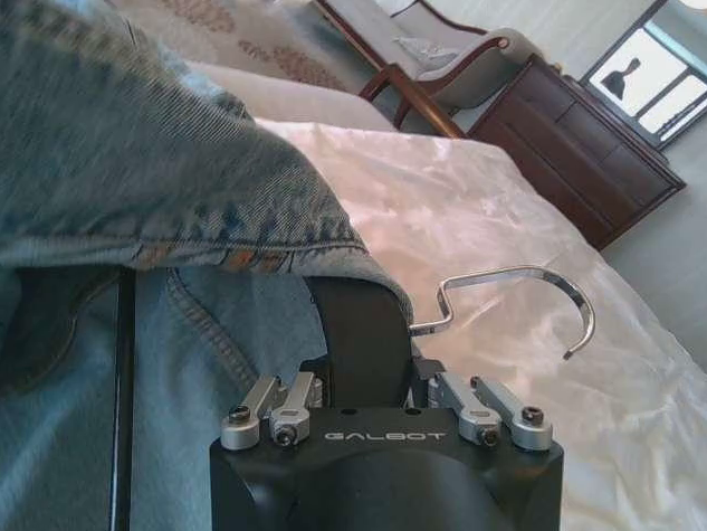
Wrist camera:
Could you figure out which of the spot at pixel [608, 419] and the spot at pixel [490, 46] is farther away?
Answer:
the spot at pixel [490, 46]
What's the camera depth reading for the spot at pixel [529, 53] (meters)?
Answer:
around 2.69 m
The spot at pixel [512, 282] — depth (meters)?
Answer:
around 0.81 m
